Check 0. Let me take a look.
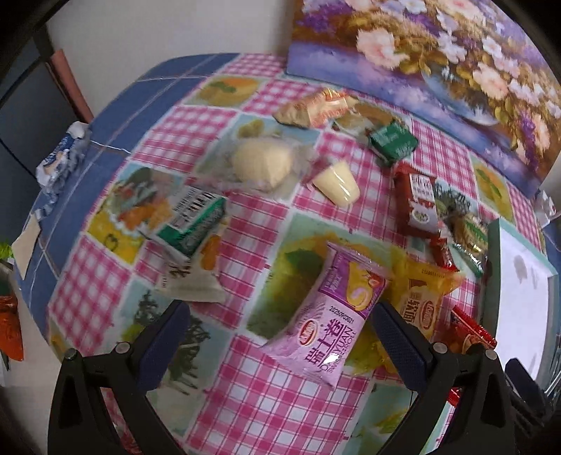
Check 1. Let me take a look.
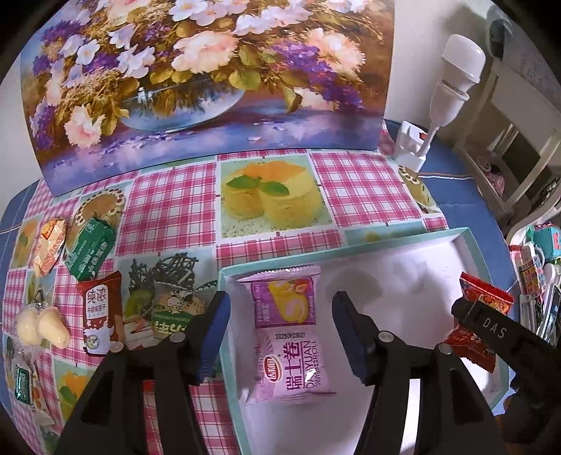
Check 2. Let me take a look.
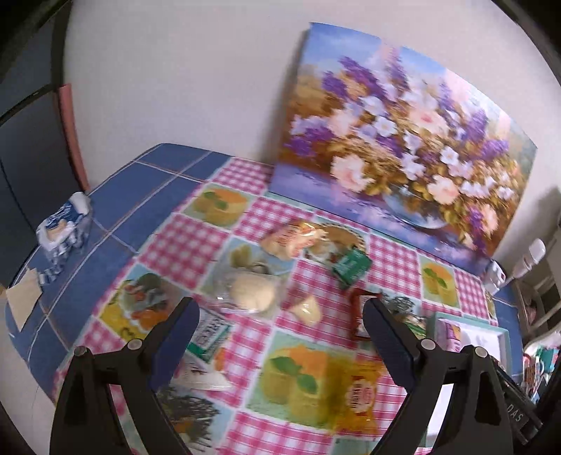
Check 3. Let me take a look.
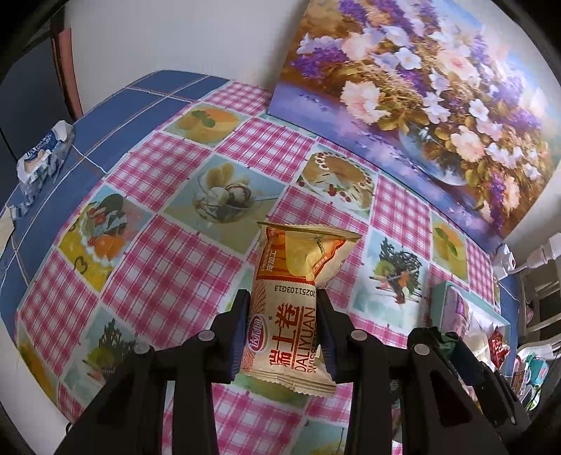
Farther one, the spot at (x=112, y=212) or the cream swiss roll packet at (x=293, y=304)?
From the camera's viewpoint, the farther of the spot at (x=112, y=212) and the cream swiss roll packet at (x=293, y=304) is the spot at (x=112, y=212).
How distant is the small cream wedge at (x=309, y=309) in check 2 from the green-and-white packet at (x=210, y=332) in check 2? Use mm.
A straight line from the green-and-white packet at (x=210, y=332) in check 2 to the small cream wedge at (x=309, y=309) in check 2 would be 126mm long.
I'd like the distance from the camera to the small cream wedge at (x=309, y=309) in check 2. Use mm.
The estimated depth of the small cream wedge at (x=309, y=309) in check 2 from the camera is 264mm.
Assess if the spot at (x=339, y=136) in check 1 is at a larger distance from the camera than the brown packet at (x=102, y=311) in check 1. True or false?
true
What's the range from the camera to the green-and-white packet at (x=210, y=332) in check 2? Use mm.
The green-and-white packet at (x=210, y=332) in check 2 appears at a camera distance of 215mm.
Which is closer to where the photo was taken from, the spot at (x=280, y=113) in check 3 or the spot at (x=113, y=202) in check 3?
Looking at the spot at (x=280, y=113) in check 3 and the spot at (x=113, y=202) in check 3, the camera sits closer to the spot at (x=113, y=202) in check 3.
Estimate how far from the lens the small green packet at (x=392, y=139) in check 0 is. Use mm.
In camera coordinates, the small green packet at (x=392, y=139) in check 0 has a depth of 208mm.
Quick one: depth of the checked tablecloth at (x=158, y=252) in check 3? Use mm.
The checked tablecloth at (x=158, y=252) in check 3 sits 209mm from the camera.
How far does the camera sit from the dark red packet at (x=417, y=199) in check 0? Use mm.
The camera depth at the dark red packet at (x=417, y=199) in check 0 is 179mm.
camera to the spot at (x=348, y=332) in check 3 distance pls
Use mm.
The z-distance from the camera to the spot at (x=348, y=332) in check 3 is 77mm.
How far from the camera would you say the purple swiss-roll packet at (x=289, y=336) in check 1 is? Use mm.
The estimated depth of the purple swiss-roll packet at (x=289, y=336) in check 1 from the camera is 130mm.
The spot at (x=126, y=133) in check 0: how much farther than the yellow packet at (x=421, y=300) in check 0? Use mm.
The spot at (x=126, y=133) in check 0 is farther from the camera than the yellow packet at (x=421, y=300) in check 0 by 145mm.
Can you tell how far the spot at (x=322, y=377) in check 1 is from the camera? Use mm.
Relative to the camera, the spot at (x=322, y=377) in check 1 sits at a depth of 123mm.
